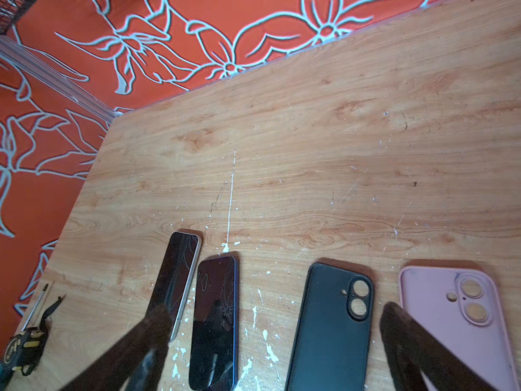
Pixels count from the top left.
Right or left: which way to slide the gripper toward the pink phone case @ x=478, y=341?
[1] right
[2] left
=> 1
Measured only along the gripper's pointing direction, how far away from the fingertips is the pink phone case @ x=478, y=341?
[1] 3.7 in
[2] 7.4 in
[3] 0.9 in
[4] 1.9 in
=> 4
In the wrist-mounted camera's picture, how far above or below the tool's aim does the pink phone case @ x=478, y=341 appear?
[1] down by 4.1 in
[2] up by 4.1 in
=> 1
